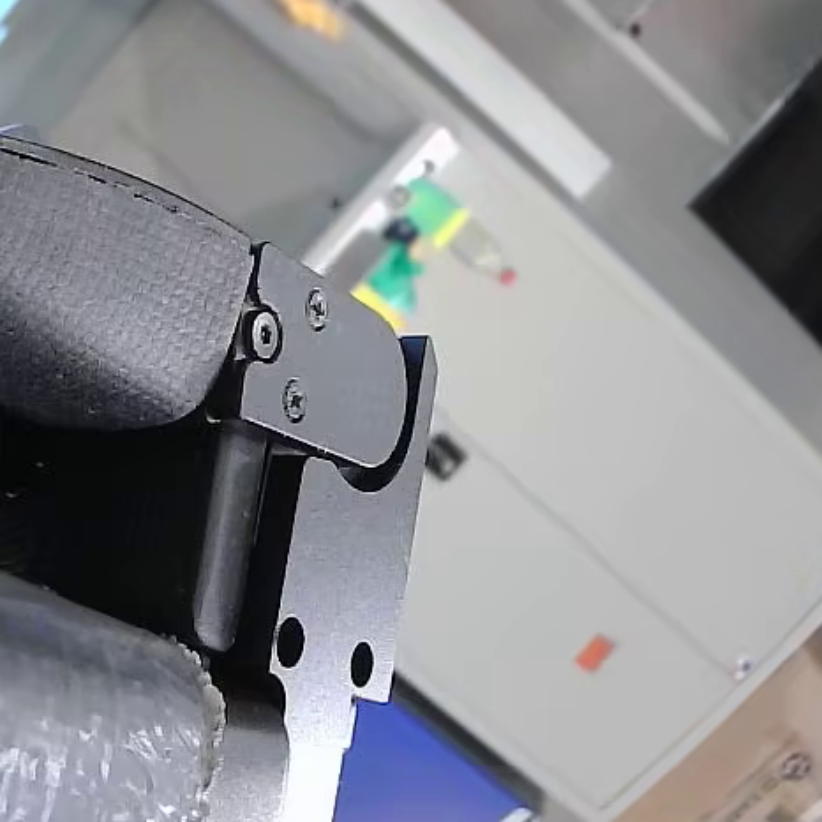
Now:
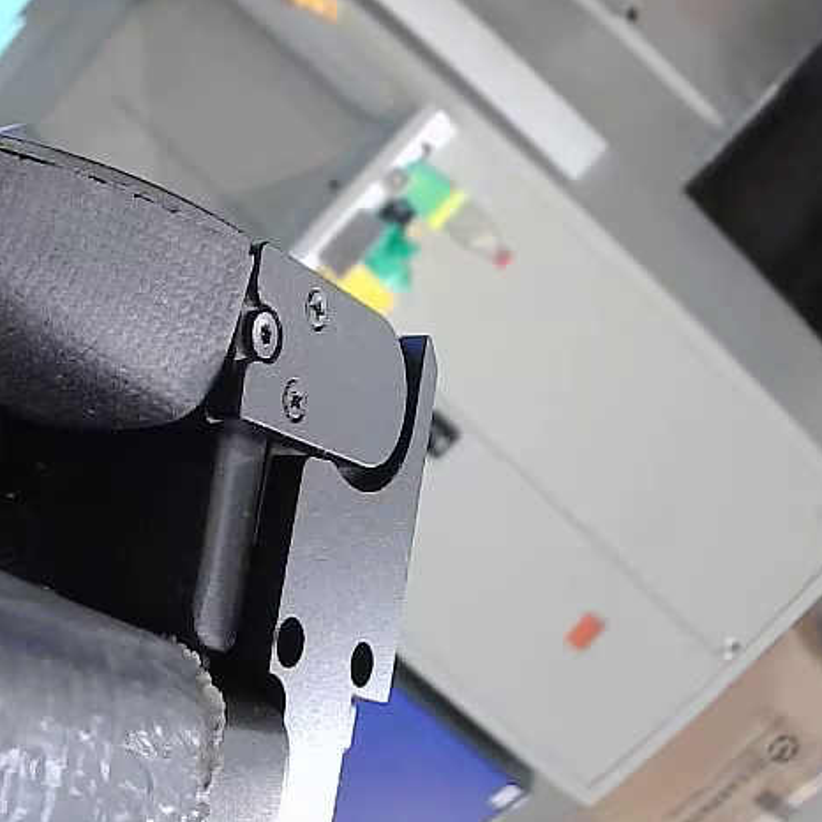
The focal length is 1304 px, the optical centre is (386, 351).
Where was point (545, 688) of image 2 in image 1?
[555, 710]
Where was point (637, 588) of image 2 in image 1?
[647, 608]
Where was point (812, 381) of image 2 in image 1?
[820, 398]
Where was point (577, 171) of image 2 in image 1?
[582, 189]
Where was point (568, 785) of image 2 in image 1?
[580, 806]
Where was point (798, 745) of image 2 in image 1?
[811, 762]
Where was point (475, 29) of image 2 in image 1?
[477, 46]
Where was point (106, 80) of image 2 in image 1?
[107, 101]
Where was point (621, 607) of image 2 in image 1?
[631, 628]
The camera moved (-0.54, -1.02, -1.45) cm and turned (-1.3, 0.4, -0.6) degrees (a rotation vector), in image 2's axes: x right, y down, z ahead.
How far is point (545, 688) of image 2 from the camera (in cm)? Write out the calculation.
Match in image 1: (555, 710)
Lens distortion: too large to triangulate
Depth ≈ 188.0 cm
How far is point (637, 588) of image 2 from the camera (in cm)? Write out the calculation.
Match in image 1: (647, 608)
Lens distortion: too large to triangulate
Depth ≈ 187.6 cm
